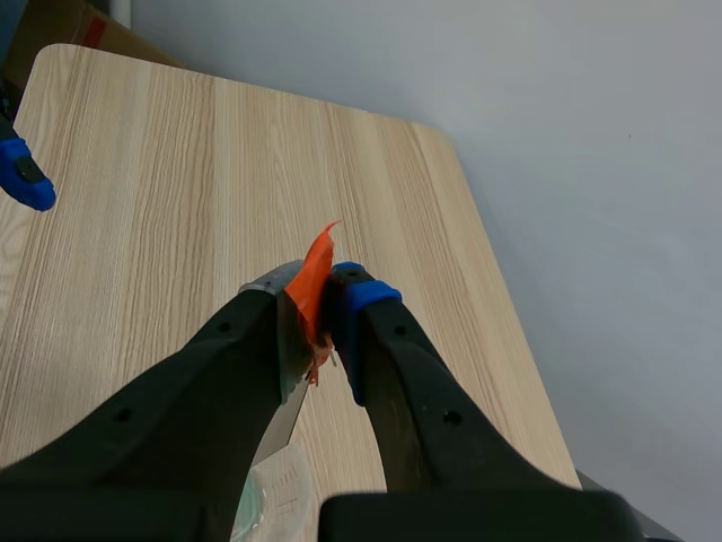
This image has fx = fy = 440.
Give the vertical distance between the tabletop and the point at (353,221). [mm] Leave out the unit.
0
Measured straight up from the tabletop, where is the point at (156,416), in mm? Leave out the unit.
347
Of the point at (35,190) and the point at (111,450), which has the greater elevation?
point at (111,450)
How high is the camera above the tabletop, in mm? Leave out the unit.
418
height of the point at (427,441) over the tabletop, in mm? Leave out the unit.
362
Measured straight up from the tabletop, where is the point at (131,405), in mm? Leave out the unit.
345
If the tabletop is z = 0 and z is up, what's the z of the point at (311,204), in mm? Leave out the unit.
0
